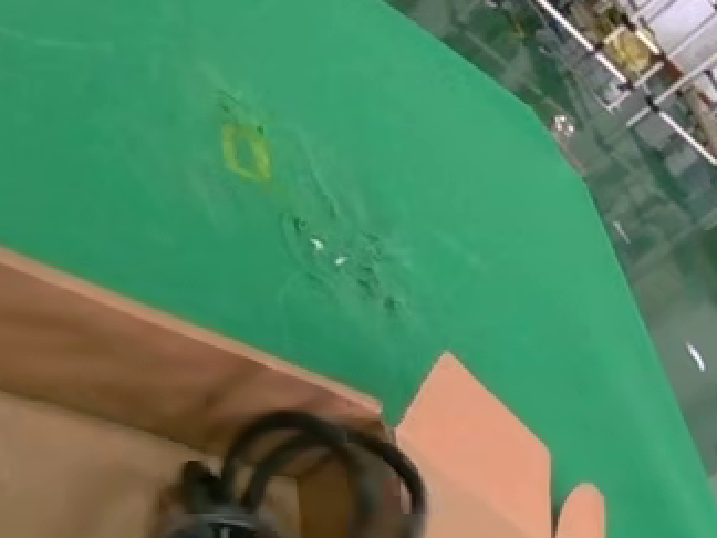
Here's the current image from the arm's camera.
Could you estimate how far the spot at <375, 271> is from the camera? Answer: Approximately 0.497 m.
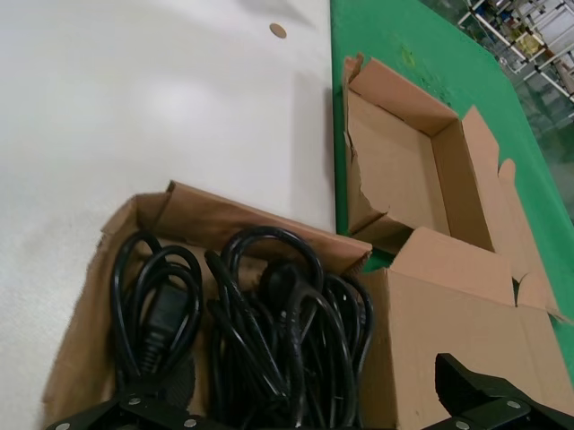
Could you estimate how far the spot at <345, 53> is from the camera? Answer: Approximately 0.540 m.
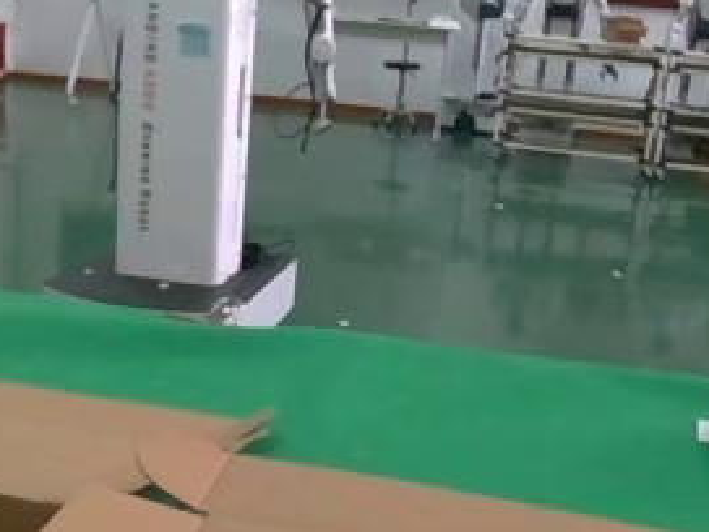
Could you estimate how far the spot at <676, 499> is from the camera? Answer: Approximately 0.596 m.
